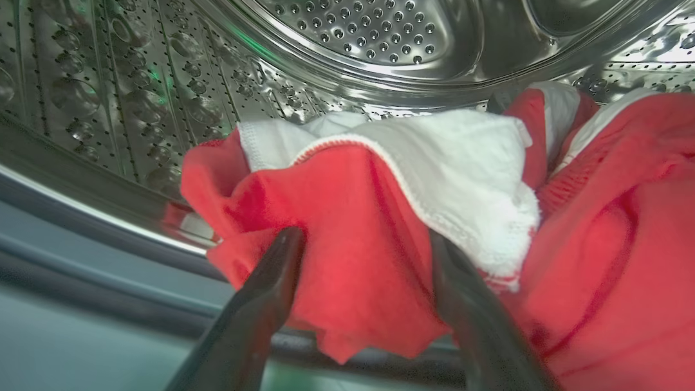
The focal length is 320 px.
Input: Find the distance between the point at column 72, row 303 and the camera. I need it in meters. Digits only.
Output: 0.112
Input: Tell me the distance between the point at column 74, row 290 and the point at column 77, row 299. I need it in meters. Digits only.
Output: 0.004
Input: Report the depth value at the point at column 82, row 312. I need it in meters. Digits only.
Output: 0.113
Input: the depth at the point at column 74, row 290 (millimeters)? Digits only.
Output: 115
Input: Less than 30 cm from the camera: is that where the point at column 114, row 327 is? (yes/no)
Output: Yes
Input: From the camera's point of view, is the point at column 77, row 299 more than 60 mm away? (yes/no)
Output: Yes
